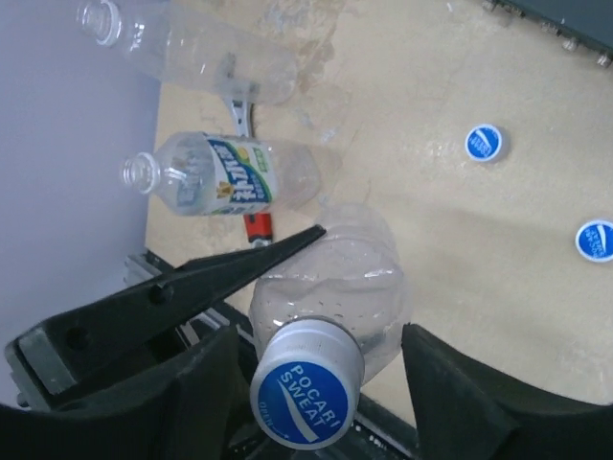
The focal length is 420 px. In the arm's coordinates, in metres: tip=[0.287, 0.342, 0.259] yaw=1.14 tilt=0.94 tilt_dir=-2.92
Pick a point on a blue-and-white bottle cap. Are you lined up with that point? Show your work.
Blue-and-white bottle cap: pixel (307, 382)
Spot straight below the gripper: (513, 269)
Error right in the picture ≈ 0.022 m (measured in the arm's xy plane; from this camera angle, the point appears left of the landing spot)
Error up in the picture ≈ -0.001 m
Picture right, in the arm's axes = (cos(yaw), sin(yaw)) = (cos(1.14), sin(1.14)) = (0.418, 0.909)
Picture up, in the arm's axes = (-sin(yaw), cos(yaw)) = (-0.909, 0.418)
Move = error right × picture right + error up × picture up = 0.022 × (0.418, 0.909) + (-0.001) × (-0.909, 0.418) = (0.010, 0.020) m
Target = tip + move = (0.287, 0.342) + (0.010, 0.020) = (0.297, 0.362) m
Length of the move = √(0.010² + 0.020²) = 0.022 m
Lined up (within 0.02 m)? 0.022 ≥ 0.02, so no
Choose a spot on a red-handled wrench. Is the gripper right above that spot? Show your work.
Red-handled wrench: pixel (259, 225)
Spot straight below the gripper: (513, 269)
Error right in the picture ≈ -0.279 m
Error up in the picture ≈ 0.035 m
Picture right, in the arm's axes = (cos(yaw), sin(yaw)) = (cos(1.14), sin(1.14)) = (0.418, 0.909)
Picture up, in the arm's axes = (-sin(yaw), cos(yaw)) = (-0.909, 0.418)
Move = error right × picture right + error up × picture up = -0.279 × (0.418, 0.909) + 0.035 × (-0.909, 0.418) = (-0.148, -0.239) m
Target = tip + move = (0.287, 0.342) + (-0.148, -0.239) = (0.139, 0.103) m
Length of the move = √((-0.148)² + (-0.239)²) = 0.281 m
Lined up (within 0.02 m)? 0.281 ≥ 0.02, so no
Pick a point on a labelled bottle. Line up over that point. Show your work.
Labelled bottle: pixel (220, 172)
Spot straight below the gripper: (513, 269)
Error right in the picture ≈ -0.191 m
Error up in the picture ≈ 0.080 m
Picture right, in the arm's axes = (cos(yaw), sin(yaw)) = (cos(1.14), sin(1.14)) = (0.418, 0.909)
Picture up, in the arm's axes = (-sin(yaw), cos(yaw)) = (-0.909, 0.418)
Move = error right × picture right + error up × picture up = -0.191 × (0.418, 0.909) + 0.080 × (-0.909, 0.418) = (-0.153, -0.140) m
Target = tip + move = (0.287, 0.342) + (-0.153, -0.140) = (0.134, 0.202) m
Length of the move = √((-0.153)² + (-0.140)²) = 0.207 m
Lined up before the move (within 0.02 m)? 0.207 ≥ 0.02, so no
